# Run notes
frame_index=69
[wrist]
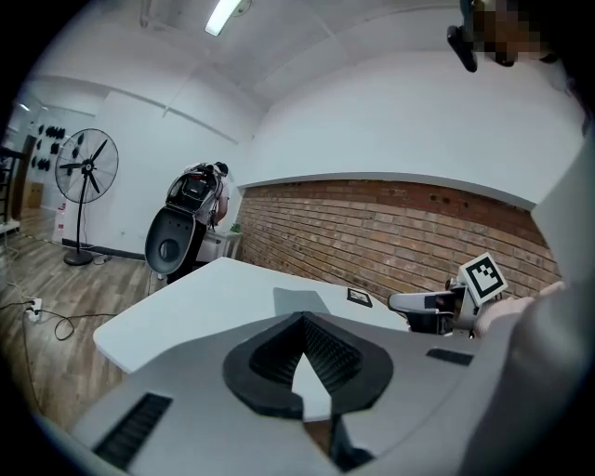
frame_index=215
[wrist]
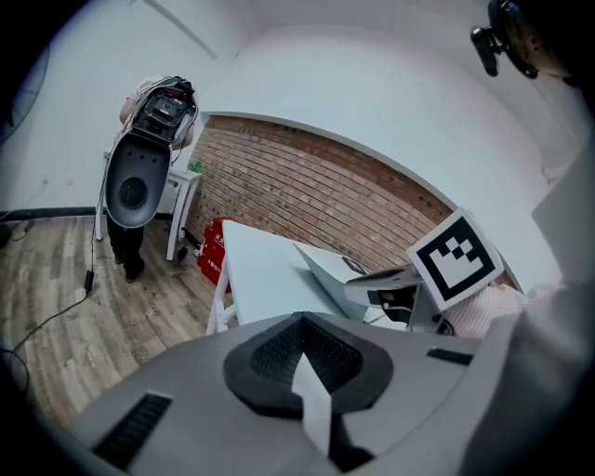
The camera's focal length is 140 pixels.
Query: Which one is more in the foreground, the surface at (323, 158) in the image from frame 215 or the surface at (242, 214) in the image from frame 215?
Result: The surface at (323, 158) in the image from frame 215
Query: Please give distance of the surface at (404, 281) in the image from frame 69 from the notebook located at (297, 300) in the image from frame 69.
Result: 60.3 cm
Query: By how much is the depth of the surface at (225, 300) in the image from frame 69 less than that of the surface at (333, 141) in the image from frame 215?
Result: 59.4 cm
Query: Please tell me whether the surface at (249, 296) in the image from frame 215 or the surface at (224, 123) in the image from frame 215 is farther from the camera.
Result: The surface at (224, 123) in the image from frame 215
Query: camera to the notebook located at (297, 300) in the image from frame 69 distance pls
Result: 43.7 cm
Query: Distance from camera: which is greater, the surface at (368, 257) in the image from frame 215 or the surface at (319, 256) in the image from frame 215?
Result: The surface at (368, 257) in the image from frame 215
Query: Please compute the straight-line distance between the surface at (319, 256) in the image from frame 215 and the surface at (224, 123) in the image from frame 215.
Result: 172.5 cm
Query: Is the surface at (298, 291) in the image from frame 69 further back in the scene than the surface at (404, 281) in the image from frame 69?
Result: No
